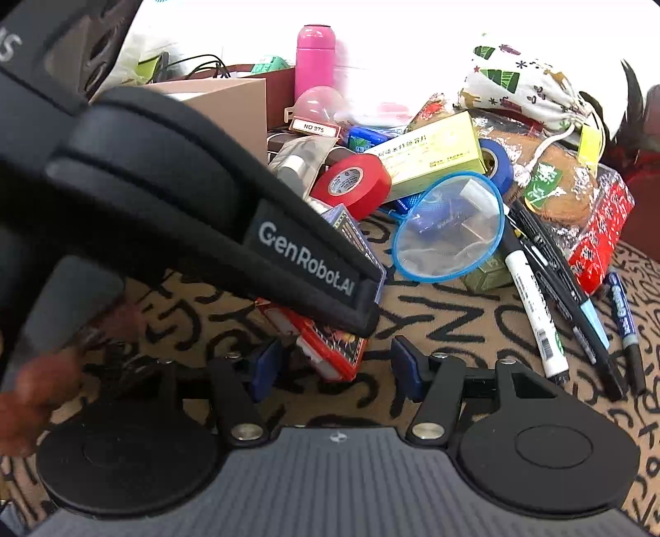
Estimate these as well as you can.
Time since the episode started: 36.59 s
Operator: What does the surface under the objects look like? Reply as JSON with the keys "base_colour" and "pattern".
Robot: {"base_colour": "tan", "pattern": "black squiggles"}
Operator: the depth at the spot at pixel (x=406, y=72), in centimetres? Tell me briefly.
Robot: 40.8 centimeters or so.
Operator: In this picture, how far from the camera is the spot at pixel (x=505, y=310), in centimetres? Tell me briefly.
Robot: Close to 19.8 centimeters.
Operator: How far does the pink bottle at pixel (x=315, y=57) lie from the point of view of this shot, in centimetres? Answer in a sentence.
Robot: Its depth is about 41.5 centimeters.
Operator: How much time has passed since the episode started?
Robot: 36.59 s
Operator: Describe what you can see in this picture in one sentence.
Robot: Your open gripper faces a cluttered pile of items, including pens, rolls of tape, boxes and a pink bottle, while a black robot part labelled Gemini Robotics reaches in from the left.
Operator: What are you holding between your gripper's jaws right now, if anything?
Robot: Nothing
